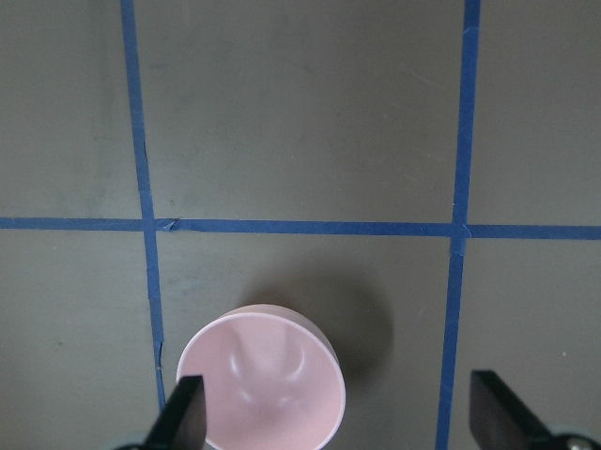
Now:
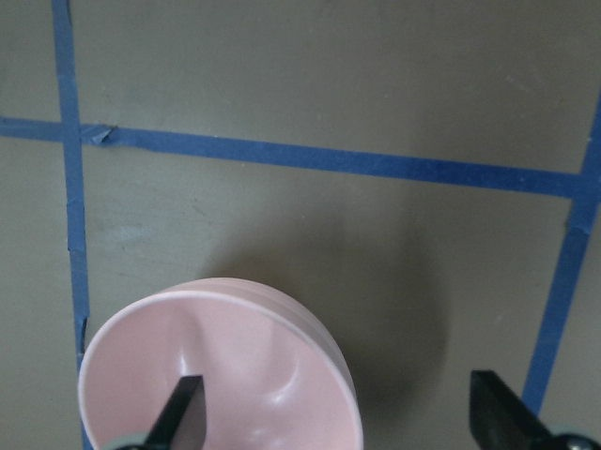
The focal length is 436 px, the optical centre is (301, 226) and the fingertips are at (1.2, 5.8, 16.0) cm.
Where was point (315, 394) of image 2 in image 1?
[317, 370]
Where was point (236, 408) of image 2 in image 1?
[268, 387]
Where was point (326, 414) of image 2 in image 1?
[324, 381]
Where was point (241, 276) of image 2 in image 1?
[264, 302]
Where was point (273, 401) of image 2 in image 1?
[291, 380]
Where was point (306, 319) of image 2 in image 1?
[306, 323]
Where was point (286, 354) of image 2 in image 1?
[296, 349]
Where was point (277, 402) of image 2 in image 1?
[294, 380]
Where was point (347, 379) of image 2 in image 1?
[335, 358]
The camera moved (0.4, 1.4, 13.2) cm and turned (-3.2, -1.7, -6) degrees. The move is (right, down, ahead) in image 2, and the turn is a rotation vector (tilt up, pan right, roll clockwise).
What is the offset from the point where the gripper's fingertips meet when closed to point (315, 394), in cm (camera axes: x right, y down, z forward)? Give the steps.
Match in image 1: (317, 370)
Lens distortion: small
With the camera's turn undone = (317, 370) rotated by (3.2, 1.7, 6) degrees = (316, 345)
Shift in y = 345 - 394 = -49 px
Pixels from centre = 345 - 226 = 119 px
Depth = (focal length * move down - pixels from centre * move ahead) / shift = (436 * 1.4 - 119 * 13.2) / (-49) = (610.4 - 1570.8) / (-49) = -960.4 / (-49) = 19.6 cm
Right of the camera = (x - centre x) * depth / focal length = (315 - 301) * 19.6 / 436 = 0.6 cm
Down from the camera = (y - centre y) * depth / focal length = (394 - 226) * 19.6 / 436 = 7.6 cm
Offset = (right, down, depth) - fingertips = (0.6, 7.6, 19.6) - (1.2, 5.8, 16.0) = (-0.6, 1.8, 3.6) cm
Between the fingers? no
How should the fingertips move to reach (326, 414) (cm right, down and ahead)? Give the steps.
Match in image 1: (324, 381)
Lens distortion: small
With the camera's turn undone = (324, 381) rotated by (3.2, 1.7, 6) degrees = (322, 357)
Shift in y = 357 - 414 = -57 px
Pixels from centre = 357 - 226 = 131 px
Depth = (focal length * move down - pixels from centre * move ahead) / shift = (436 * 1.4 - 131 * 13.2) / (-57) = (610.4 - 1729.2) / (-57) = -1118.8 / (-57) = 19.6 cm
Right of the camera = (x - centre x) * depth / focal length = (326 - 301) * 19.6 / 436 = 1.1 cm
Down from the camera = (y - centre y) * depth / focal length = (414 - 226) * 19.6 / 436 = 8.5 cm
Offset = (right, down, depth) - fingertips = (1.1, 8.5, 19.6) - (1.2, 5.8, 16.0) = (-0.1, 2.7, 3.6) cm
Between the fingers? no
